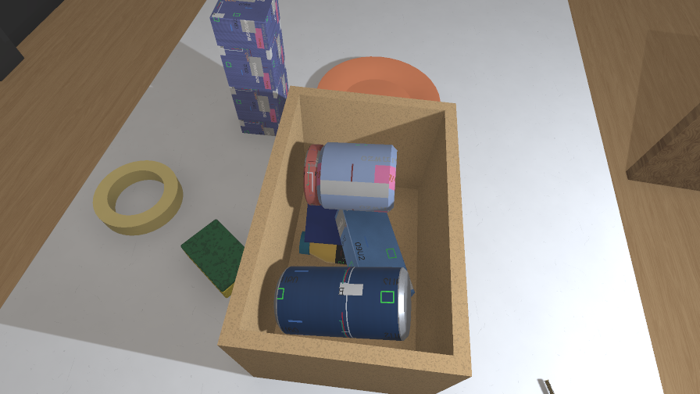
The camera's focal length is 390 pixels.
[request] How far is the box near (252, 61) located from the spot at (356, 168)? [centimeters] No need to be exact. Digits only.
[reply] 23
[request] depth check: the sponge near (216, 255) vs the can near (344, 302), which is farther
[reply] sponge
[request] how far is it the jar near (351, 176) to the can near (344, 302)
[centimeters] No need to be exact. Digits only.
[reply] 13
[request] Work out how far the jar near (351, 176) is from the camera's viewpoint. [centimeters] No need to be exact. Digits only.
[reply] 41
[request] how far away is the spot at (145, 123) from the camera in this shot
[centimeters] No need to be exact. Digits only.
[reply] 65
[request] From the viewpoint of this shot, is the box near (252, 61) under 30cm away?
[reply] Nope
